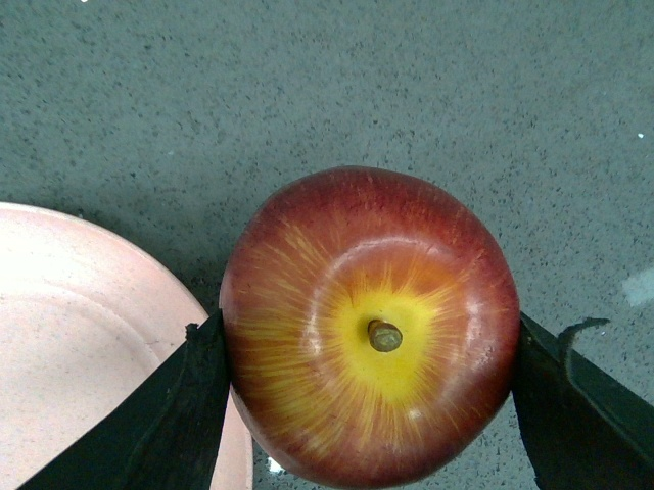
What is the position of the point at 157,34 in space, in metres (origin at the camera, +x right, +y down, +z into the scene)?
(-0.098, -0.126, 0.235)

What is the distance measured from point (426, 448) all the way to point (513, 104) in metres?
0.266

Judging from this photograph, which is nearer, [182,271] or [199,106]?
[182,271]

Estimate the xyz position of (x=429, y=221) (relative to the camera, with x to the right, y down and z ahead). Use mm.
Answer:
(22, -6, 86)

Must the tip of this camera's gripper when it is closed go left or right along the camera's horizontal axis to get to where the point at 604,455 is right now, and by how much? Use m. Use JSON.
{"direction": "right", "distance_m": 0.036}

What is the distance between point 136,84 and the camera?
224 millimetres

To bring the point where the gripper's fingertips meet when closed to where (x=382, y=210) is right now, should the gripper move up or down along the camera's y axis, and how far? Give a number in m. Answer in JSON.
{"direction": "up", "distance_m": 0.027}

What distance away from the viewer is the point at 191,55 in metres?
0.237

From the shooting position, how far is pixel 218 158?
0.739 feet

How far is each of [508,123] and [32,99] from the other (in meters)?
0.284

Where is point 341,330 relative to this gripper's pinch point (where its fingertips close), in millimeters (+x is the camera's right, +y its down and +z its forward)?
(-7, -2, -19)

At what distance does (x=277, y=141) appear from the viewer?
9.30 inches

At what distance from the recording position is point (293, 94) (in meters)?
0.246

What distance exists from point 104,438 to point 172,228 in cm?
15.9

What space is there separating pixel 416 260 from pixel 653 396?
0.865 ft

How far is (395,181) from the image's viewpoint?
3.65 inches

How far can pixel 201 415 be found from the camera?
77 millimetres

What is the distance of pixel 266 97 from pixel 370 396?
20.4 cm

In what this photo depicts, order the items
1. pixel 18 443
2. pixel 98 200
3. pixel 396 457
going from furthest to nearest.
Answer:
pixel 98 200 > pixel 18 443 > pixel 396 457

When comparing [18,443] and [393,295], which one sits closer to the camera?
[393,295]

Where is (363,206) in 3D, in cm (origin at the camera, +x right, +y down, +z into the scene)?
(0.8, -0.9, 8.6)

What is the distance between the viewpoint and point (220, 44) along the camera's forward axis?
0.243 m

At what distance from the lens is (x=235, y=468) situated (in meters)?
0.169

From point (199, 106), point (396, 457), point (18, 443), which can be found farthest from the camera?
point (199, 106)

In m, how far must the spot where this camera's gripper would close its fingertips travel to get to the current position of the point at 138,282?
0.123

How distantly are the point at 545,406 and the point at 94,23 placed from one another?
278 millimetres

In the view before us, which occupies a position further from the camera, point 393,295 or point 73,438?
point 73,438
